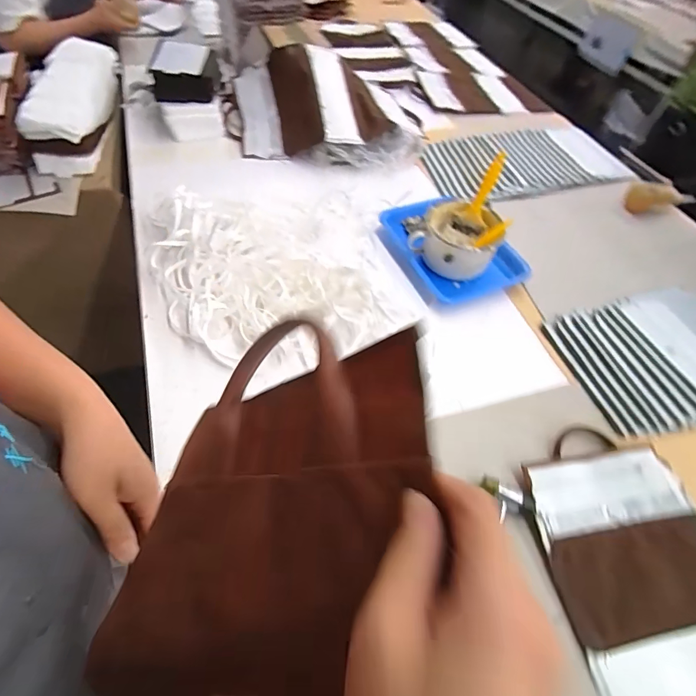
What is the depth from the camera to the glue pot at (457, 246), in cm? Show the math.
Edge pixels: (422, 241), (502, 241)
True size parallel to the image plane ≈ 15.8 cm
Apparent size = 502 - 422 = 80 px
Focal length ≈ 390 px
Depth = focal length × true size / apparent size = 390 × 15.8 / 80 = 77.0 cm
